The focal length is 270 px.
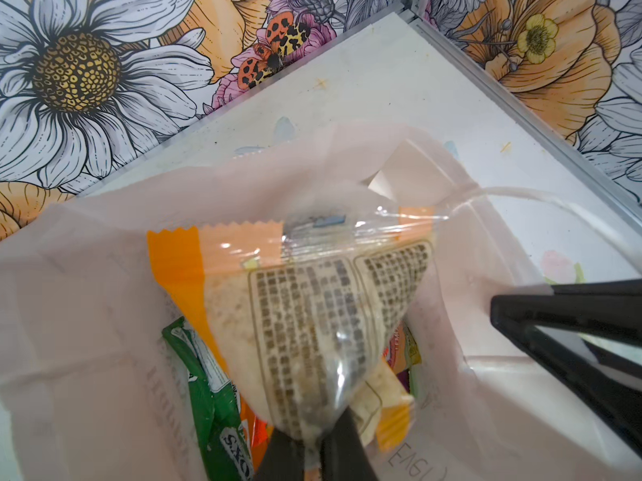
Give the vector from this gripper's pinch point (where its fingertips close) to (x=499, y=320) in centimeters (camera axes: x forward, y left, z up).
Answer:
(2.5, -8.1, 1.5)

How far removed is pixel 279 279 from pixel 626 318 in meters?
0.104

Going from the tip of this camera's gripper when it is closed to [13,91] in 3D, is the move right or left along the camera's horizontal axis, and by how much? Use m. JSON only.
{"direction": "left", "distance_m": 0.344}

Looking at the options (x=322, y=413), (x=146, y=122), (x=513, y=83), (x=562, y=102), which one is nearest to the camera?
(x=322, y=413)

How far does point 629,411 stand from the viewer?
9.4cm

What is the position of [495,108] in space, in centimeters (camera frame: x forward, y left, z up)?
(43.2, -27.8, 19.8)

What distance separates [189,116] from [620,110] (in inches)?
25.68

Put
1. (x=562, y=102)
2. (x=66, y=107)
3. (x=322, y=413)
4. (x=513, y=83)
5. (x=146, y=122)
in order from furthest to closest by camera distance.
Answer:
(x=513, y=83) > (x=562, y=102) > (x=146, y=122) > (x=66, y=107) > (x=322, y=413)

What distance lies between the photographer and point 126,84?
35.4 cm

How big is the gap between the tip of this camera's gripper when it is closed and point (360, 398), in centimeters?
2.0

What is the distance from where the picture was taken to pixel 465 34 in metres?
0.505

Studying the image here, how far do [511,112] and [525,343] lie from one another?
455mm

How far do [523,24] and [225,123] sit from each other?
49.7 cm

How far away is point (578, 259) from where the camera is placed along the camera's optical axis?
1.192 ft

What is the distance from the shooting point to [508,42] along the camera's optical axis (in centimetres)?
45.5

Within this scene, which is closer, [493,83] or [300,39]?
[300,39]

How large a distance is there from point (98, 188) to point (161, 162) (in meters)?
0.110

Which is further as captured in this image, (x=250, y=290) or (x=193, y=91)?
(x=193, y=91)

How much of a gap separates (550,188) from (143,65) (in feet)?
1.926

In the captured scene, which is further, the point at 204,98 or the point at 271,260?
the point at 204,98

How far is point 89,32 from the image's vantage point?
0.291m

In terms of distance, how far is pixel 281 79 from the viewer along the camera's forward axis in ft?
1.516

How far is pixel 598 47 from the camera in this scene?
368mm

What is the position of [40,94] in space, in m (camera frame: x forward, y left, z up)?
(0.307, 0.333, 0.162)

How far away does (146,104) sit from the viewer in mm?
390

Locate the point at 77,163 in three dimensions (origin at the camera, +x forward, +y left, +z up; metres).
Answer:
(0.395, 0.367, 0.108)

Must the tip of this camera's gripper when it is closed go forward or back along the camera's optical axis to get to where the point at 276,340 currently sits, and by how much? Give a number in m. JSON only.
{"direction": "back", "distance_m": 0.022}
